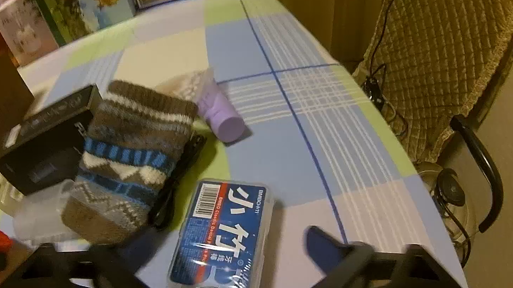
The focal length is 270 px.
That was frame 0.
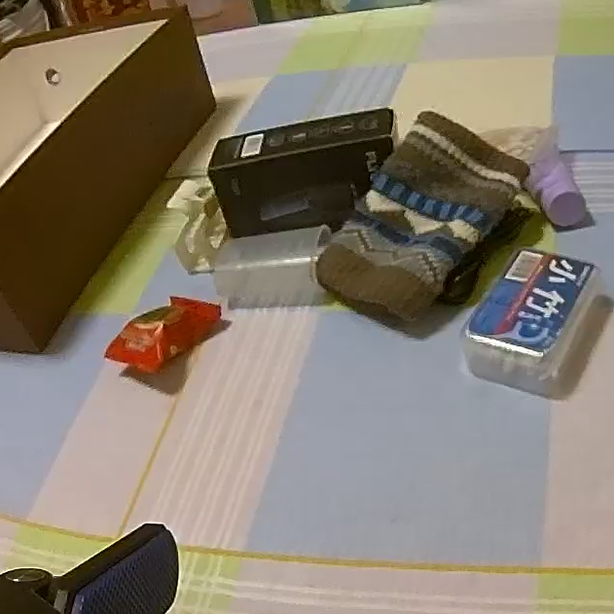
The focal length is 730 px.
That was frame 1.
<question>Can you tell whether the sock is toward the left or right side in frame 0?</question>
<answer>left</answer>
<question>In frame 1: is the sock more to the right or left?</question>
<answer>right</answer>
